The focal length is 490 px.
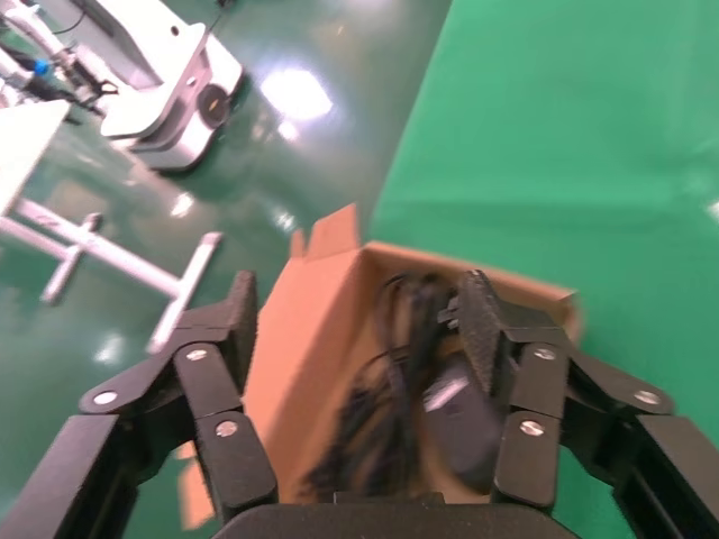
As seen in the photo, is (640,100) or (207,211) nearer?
(640,100)

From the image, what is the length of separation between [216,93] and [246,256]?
0.767 meters

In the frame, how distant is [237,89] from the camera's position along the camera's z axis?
2237 mm

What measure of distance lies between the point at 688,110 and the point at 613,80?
69mm

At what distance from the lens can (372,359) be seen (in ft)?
1.503

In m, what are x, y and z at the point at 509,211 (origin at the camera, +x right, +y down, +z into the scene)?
(0.131, -0.051, 0.439)

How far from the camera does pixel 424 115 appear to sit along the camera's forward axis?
535mm

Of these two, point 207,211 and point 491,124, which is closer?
point 491,124

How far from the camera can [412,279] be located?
439 millimetres

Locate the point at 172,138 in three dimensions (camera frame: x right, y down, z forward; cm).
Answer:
(-77.0, -53.8, 196.8)

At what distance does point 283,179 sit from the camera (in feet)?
6.015

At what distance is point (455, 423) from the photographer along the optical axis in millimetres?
349

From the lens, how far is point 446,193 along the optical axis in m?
0.480

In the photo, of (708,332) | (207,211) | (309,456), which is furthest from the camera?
(207,211)

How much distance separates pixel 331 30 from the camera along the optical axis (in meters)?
2.071

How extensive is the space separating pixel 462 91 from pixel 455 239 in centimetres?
17.4

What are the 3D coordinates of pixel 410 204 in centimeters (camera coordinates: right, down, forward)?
(5.1, -6.5, 49.6)

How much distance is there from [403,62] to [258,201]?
73.2 cm

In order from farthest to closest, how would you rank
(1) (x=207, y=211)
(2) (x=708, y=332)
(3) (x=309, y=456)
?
(1) (x=207, y=211) → (3) (x=309, y=456) → (2) (x=708, y=332)

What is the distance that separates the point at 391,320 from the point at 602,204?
0.648ft

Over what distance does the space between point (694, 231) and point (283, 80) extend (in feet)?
6.518

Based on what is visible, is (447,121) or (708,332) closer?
(708,332)

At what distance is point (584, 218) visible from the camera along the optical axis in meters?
0.404
